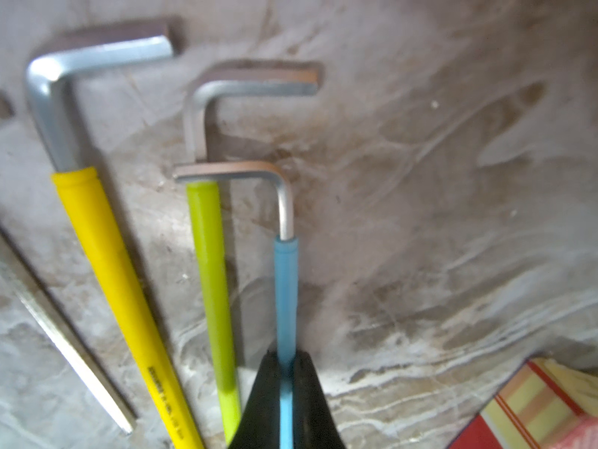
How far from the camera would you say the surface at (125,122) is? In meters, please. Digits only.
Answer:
0.062
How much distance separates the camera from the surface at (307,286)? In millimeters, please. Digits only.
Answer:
83
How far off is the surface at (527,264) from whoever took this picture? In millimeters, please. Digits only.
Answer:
84
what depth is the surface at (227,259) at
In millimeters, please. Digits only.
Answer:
78
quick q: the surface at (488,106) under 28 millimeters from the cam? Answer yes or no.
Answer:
No.
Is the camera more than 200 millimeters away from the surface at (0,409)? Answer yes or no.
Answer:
No.
